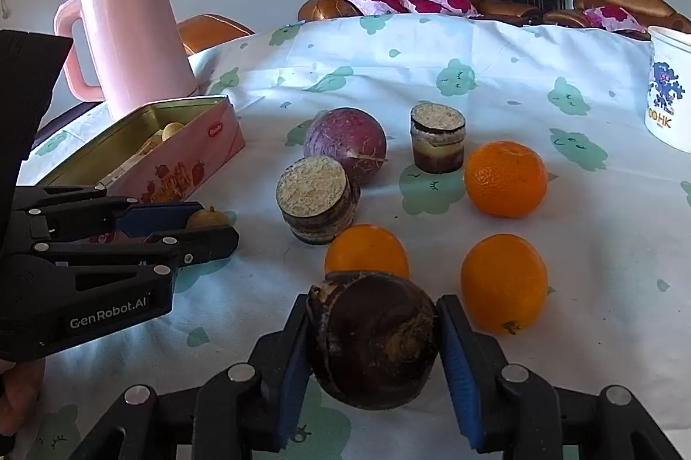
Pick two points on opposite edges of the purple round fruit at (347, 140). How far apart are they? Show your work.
Actual size ≈ 5.0 cm
Edges: (312, 122), (384, 160)
Apparent size = √((384 − 312)² + (160 − 122)²) = 81 px
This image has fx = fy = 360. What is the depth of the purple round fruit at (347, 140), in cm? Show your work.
Depth = focal length × actual size / apparent size = 360 × 5.0 / 81 = 22.2 cm
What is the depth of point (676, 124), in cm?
22.0
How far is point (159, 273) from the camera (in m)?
0.116
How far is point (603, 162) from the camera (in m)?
0.218
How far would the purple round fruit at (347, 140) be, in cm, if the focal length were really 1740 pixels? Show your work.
Depth = focal length × actual size / apparent size = 1740 × 5.0 / 81 = 107.4 cm
